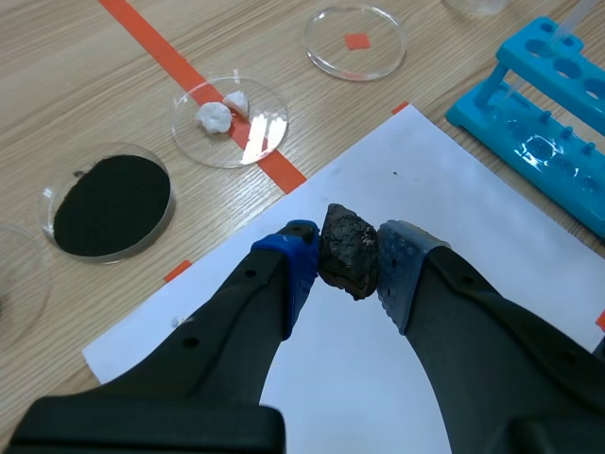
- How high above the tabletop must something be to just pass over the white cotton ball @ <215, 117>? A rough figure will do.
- 15 millimeters
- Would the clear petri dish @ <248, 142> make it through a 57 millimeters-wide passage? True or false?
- False
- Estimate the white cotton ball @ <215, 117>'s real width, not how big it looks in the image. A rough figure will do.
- 27 millimeters
